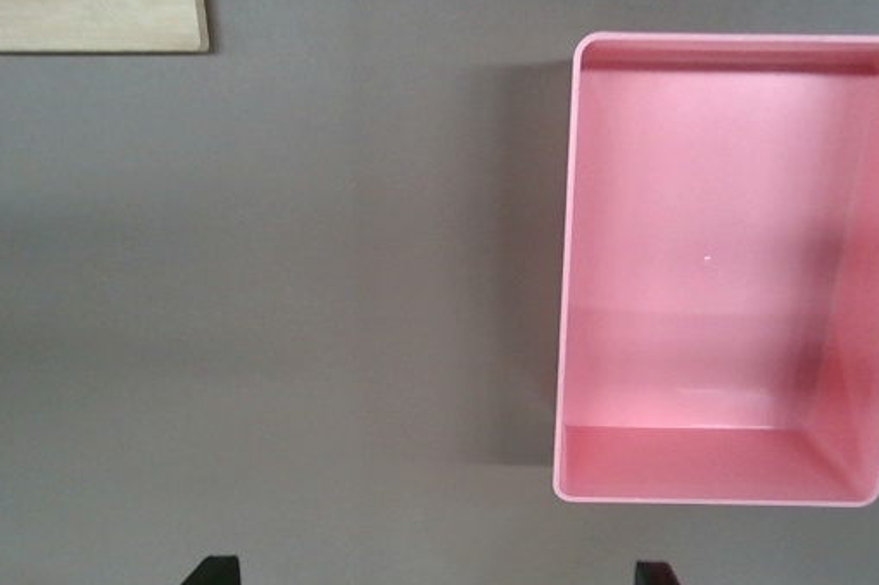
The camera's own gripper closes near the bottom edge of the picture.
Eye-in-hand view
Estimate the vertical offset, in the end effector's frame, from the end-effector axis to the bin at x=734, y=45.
202 mm up.

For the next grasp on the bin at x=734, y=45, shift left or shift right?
Right.

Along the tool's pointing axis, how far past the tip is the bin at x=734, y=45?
258 mm.

